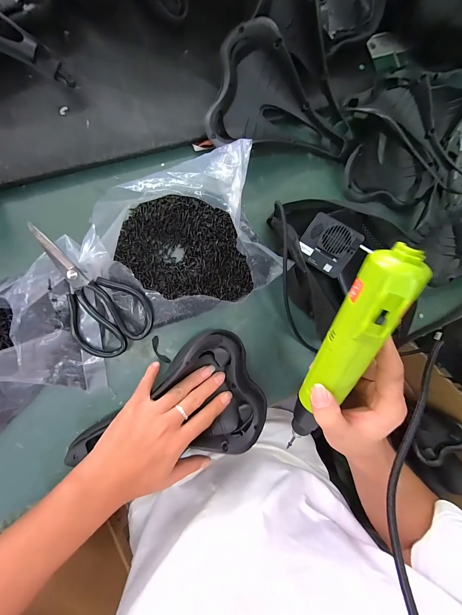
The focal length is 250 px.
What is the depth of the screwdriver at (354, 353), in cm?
23.0
